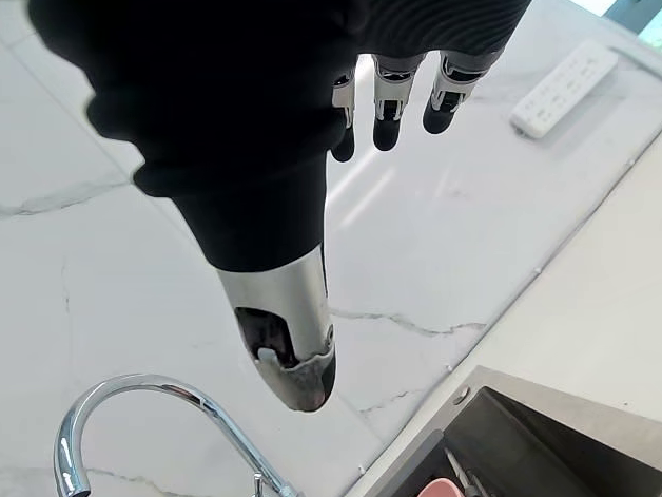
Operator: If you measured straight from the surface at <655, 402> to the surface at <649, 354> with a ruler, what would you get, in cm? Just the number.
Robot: 5.0
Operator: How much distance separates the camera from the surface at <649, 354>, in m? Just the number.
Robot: 0.261
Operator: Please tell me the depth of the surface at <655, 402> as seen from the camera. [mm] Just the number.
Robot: 227
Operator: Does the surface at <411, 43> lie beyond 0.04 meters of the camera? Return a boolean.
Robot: True
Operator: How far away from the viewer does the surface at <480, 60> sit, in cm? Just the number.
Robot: 11.2
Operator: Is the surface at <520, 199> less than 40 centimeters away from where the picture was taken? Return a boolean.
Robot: False
